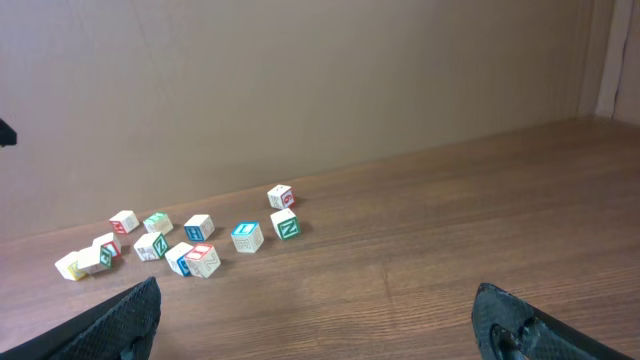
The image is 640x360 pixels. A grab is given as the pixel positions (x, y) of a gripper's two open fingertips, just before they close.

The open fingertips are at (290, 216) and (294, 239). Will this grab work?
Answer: Yes

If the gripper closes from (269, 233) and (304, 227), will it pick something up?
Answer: Yes

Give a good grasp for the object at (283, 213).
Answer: [[270, 244], [304, 216]]

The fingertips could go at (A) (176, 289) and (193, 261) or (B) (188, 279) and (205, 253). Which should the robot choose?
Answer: B

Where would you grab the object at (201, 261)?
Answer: [[167, 265], [221, 267]]

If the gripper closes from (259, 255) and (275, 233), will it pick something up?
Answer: No

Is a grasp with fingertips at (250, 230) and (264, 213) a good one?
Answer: No

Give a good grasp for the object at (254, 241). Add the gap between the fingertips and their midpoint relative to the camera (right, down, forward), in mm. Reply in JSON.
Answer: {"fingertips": [[227, 241], [270, 246]], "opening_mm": 75, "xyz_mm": [-95, 90, 452]}

